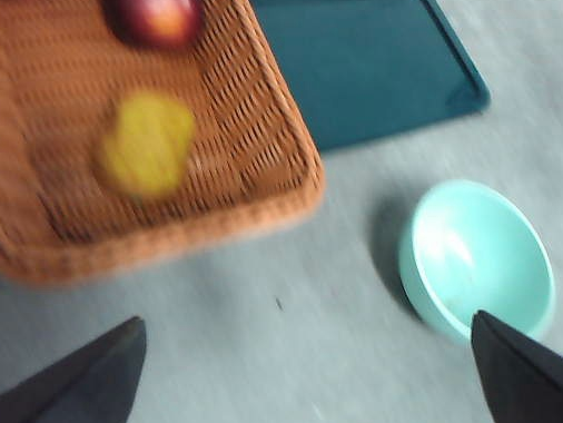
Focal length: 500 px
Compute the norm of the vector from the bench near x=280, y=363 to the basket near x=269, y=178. 124 mm
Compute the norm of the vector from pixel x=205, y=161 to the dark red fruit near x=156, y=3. 108 mm
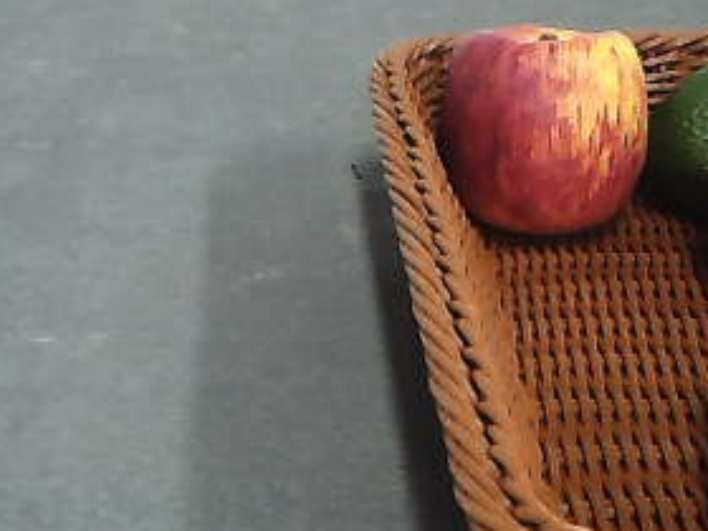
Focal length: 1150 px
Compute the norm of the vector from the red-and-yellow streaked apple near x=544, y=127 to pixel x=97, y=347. 160 mm
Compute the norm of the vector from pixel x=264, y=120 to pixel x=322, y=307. 163 mm
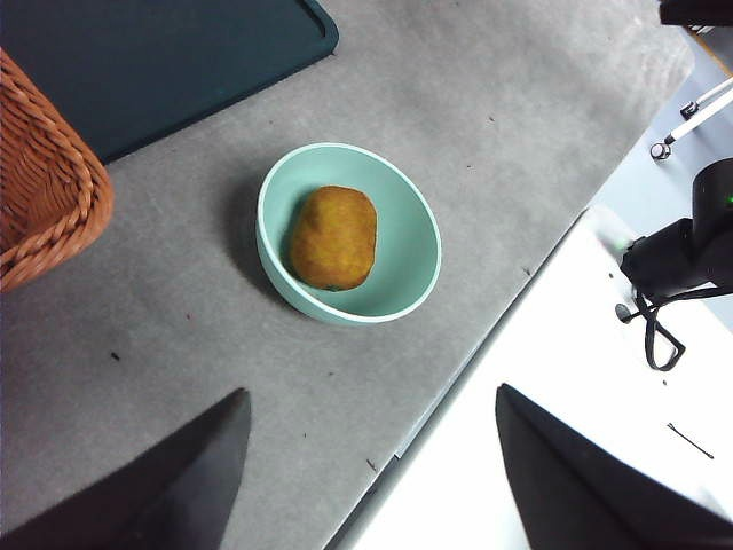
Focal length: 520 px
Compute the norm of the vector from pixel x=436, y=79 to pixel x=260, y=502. 391 mm
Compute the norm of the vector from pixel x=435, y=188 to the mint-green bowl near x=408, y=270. 120 mm
